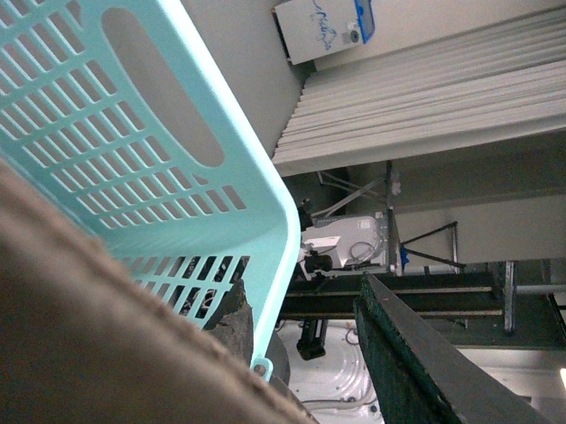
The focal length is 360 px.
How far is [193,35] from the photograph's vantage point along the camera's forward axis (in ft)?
0.631

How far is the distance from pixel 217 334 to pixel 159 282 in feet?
0.717

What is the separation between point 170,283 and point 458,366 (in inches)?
9.90

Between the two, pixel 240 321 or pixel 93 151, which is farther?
pixel 93 151

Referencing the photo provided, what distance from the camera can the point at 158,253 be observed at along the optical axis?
29.8 cm

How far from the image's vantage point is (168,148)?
247 millimetres

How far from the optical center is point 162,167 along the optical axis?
0.260 m

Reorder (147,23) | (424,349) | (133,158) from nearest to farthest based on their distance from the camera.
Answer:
(424,349) < (147,23) < (133,158)

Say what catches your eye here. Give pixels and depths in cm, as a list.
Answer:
- basket (129,129): 24.3 cm

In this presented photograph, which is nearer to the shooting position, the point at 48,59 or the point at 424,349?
the point at 424,349

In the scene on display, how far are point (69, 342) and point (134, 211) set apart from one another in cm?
23.7

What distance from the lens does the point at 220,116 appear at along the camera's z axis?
21.3 centimetres

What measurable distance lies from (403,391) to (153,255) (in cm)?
26.7

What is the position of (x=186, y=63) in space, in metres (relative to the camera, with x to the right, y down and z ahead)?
(-0.052, -0.080, 0.194)

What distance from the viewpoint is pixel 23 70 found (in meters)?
0.227

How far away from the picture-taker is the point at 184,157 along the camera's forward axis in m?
0.250

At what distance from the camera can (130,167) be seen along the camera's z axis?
0.284 m

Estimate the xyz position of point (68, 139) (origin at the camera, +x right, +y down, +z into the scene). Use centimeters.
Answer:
(-15.7, -5.3, 26.0)
